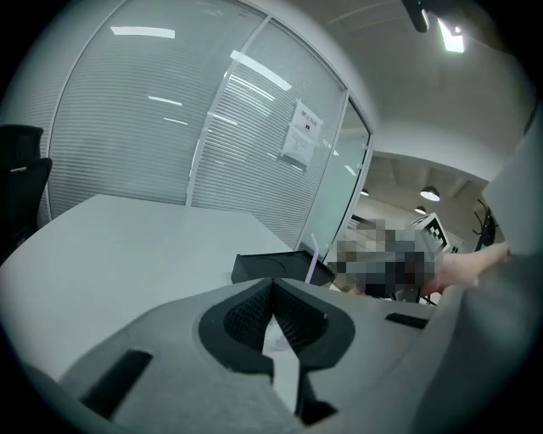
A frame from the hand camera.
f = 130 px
Prompt: I want to know how far point column 208, row 232 is from the camera. (in cm) Return JSON.
Response: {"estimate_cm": 49.3}

Prompt: Tell me which of point column 225, row 219 and point column 344, row 144 is more distant from the lens. Return JSON.
Response: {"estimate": "point column 344, row 144"}

Prompt: How far from point column 304, row 157 is point column 208, row 232? (in cm) Return JSON.
Response: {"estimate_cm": 94.6}

Prompt: Can you measure point column 344, row 144 to point column 225, row 219? (in cm) Return JSON.
Response: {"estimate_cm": 159.6}

Prompt: How far back from the lens is point column 262, row 256? (in cm) Return JSON.
Response: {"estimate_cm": 33.4}

